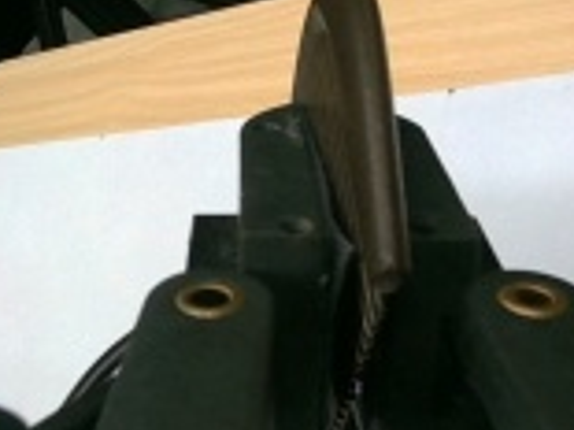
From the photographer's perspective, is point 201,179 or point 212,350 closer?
point 212,350

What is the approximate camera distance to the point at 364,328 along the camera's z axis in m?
0.085

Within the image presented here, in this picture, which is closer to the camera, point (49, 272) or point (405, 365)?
point (405, 365)

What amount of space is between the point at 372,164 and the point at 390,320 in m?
0.016

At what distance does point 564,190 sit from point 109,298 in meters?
0.200

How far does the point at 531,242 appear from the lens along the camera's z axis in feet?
0.883

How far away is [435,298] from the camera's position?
8.3cm

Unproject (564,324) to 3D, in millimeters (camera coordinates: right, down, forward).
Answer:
(24, 9, 71)

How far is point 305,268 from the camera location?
80 millimetres

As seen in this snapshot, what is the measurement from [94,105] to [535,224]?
304 mm

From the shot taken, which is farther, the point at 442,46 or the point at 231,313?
the point at 442,46

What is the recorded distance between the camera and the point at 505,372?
67 mm

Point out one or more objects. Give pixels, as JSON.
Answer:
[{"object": "brown comb", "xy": [349, 109]}]

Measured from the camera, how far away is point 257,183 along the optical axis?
0.091 m

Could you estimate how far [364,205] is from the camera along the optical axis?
0.275 ft

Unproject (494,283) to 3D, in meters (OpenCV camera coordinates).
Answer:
(0.019, 0.006, 0.078)

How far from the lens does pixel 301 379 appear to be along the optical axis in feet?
0.273
